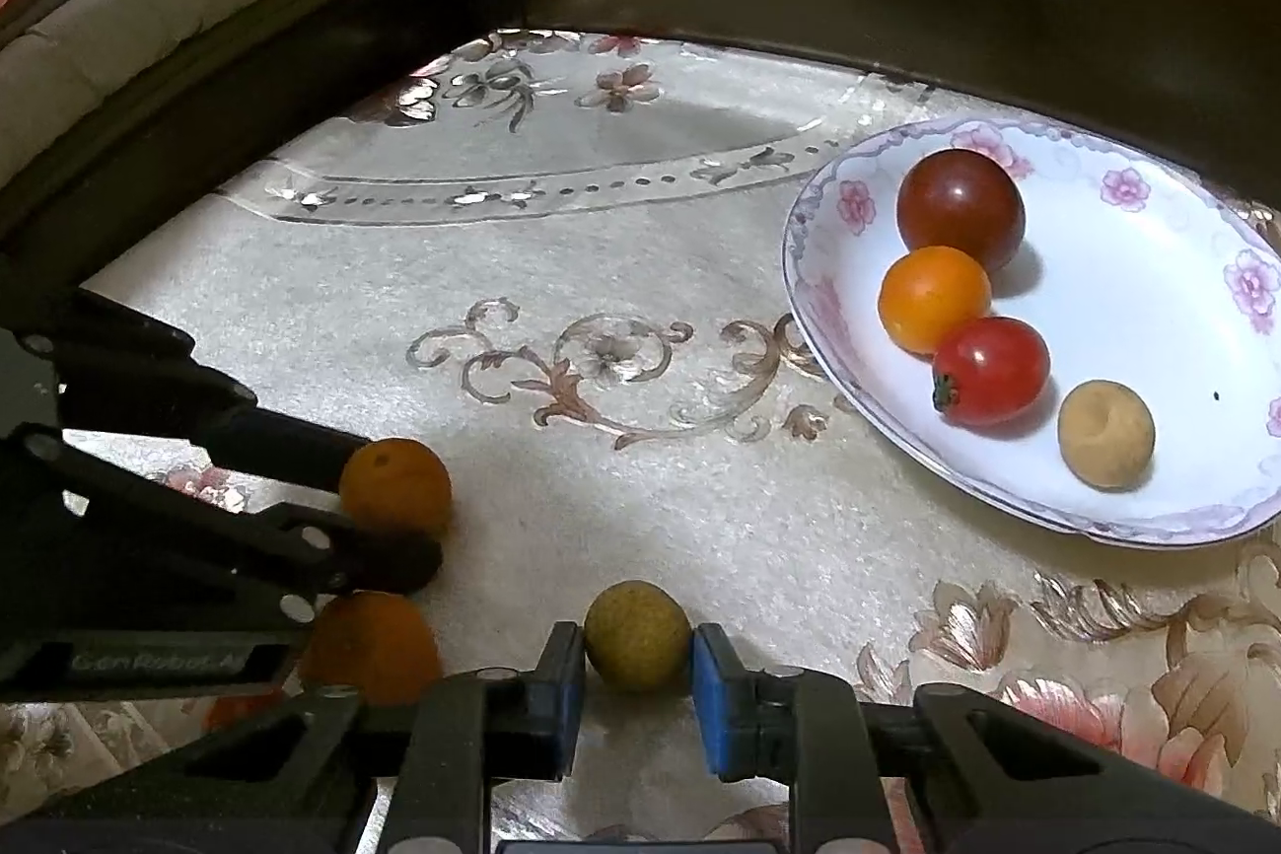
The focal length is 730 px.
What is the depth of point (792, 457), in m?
0.194
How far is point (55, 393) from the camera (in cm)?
10.7
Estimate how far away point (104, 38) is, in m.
0.215
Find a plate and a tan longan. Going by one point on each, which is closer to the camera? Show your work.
Plate: pixel (1234, 321), depth ~ 17.8 cm
Tan longan: pixel (637, 635), depth ~ 13.1 cm
Depths: 13.1 < 17.8
Closer: tan longan
